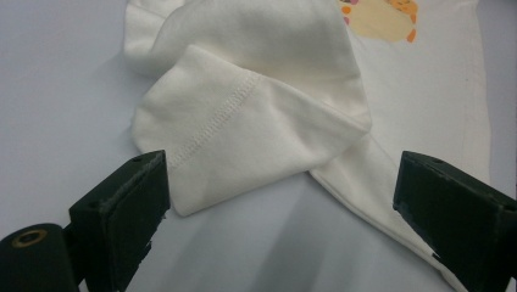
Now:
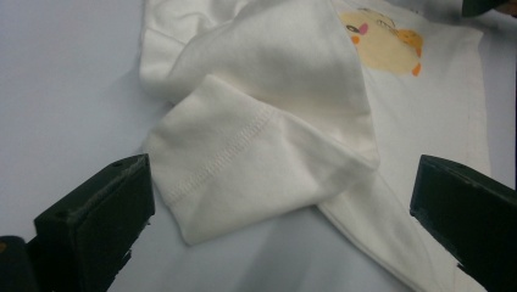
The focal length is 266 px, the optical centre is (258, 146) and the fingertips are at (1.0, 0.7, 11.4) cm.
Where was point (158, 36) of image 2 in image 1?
[139, 11]
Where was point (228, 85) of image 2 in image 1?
[211, 54]
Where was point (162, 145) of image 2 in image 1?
[150, 119]
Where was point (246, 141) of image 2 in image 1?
[233, 110]
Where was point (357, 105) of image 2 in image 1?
[345, 67]
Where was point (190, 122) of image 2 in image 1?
[175, 94]
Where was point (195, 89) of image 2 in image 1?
[178, 60]
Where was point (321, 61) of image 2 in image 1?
[303, 21]
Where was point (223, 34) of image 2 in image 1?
[203, 2]
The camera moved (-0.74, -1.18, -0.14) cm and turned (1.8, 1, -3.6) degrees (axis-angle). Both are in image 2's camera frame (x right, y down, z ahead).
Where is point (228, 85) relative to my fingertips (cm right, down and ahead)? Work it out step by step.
Match in image 1: (211, 54)
Lens distortion: small
Without the rotation = (211, 54) rotated by (-1.8, -1, 3.6) degrees = (212, 60)
Shift in y = 60 - 85 = -25 px
Pixels from centre = 60 - 146 = -86 px
Depth = (focal length * move down - pixels from centre * move ahead) / shift = (266 * (-1.18) - (-86) * (-0.14)) / (-25) = (-313.88 - 12.04) / (-25) = -325.92 / (-25) = 13.0 cm
Right of the camera = (x - centre x) * depth / focal length = (228 - 258) * 13.0 / 266 = -1.5 cm
Down from the camera = (y - centre y) * depth / focal length = (85 - 146) * 13.0 / 266 = -3.0 cm
From the fingertips = (right, down, depth) - fingertips = (-1.5, -3.0, 13.0) - (1.0, 0.7, 11.4) = (-2.5, -3.7, 1.6) cm
Between the fingers? no
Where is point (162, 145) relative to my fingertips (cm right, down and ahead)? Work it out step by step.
Match in image 1: (150, 119)
Lens distortion: small
Without the rotation = (150, 119) rotated by (-1.8, -1, 3.6) degrees = (147, 120)
Shift in y = 120 - 145 = -25 px
Pixels from centre = 120 - 146 = -26 px
Depth = (focal length * move down - pixels from centre * move ahead) / shift = (266 * (-1.18) - (-26) * (-0.14)) / (-25) = (-313.88 - 3.64) / (-25) = -317.52 / (-25) = 12.7 cm
Right of the camera = (x - centre x) * depth / focal length = (162 - 258) * 12.7 / 266 = -4.6 cm
Down from the camera = (y - centre y) * depth / focal length = (145 - 146) * 12.7 / 266 = 0.0 cm
From the fingertips = (right, down, depth) - fingertips = (-4.6, 0.0, 12.7) - (1.0, 0.7, 11.4) = (-5.6, -0.7, 1.3) cm
Between the fingers? no
